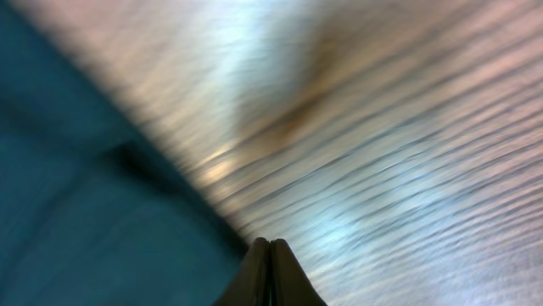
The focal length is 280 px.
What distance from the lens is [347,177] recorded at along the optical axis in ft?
0.380

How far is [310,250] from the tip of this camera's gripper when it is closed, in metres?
0.047

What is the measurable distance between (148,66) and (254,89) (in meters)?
0.043

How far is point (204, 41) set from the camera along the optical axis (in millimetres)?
101

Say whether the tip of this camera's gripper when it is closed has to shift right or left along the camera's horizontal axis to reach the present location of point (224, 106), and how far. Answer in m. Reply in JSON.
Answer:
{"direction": "left", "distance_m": 0.018}

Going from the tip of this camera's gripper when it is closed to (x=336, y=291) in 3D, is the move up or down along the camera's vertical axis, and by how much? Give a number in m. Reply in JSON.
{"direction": "down", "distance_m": 0.038}

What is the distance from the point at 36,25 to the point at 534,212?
21.2 centimetres

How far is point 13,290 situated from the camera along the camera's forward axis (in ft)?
0.561

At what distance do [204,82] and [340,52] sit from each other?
52 millimetres

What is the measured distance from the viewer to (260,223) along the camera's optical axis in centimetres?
13.2

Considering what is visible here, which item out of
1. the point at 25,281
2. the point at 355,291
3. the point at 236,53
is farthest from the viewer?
the point at 25,281

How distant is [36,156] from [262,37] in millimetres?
123

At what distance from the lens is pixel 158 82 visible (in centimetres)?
11.0

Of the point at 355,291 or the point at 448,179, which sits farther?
the point at 355,291

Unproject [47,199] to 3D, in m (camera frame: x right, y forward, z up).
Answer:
(-0.115, 0.141, -0.025)

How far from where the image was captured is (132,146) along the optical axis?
12.3 cm

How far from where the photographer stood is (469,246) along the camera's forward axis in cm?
12.1

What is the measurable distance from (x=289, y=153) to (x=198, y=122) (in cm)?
4.0

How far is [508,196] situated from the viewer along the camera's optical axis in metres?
0.109

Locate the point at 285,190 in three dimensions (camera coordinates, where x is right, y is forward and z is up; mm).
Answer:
(7, 123, -17)

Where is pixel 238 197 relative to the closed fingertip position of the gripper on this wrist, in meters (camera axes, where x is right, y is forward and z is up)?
(-0.014, 0.033, 0.014)

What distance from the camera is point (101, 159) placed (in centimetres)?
12.8

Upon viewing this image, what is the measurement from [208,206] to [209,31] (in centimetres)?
7.7

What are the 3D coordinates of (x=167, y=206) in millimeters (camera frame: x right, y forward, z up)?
(-50, 134, -26)

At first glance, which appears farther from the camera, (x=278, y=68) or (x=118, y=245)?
(x=118, y=245)

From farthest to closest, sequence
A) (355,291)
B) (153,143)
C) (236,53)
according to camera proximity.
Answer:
(355,291)
(153,143)
(236,53)
